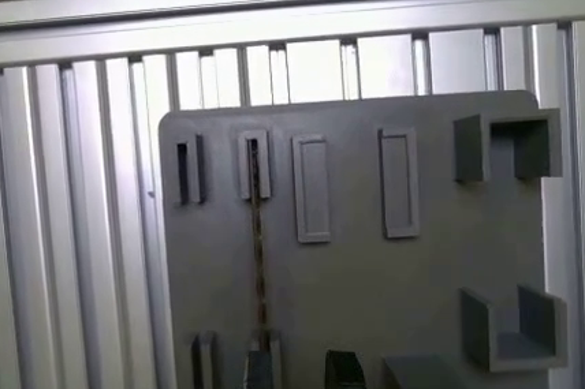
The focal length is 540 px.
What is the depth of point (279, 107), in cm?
29.1
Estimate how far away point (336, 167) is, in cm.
29.2
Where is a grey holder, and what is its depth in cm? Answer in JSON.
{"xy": [535, 346], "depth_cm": 27.5}
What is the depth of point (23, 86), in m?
0.303
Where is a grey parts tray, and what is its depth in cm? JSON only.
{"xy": [401, 206], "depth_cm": 28.6}
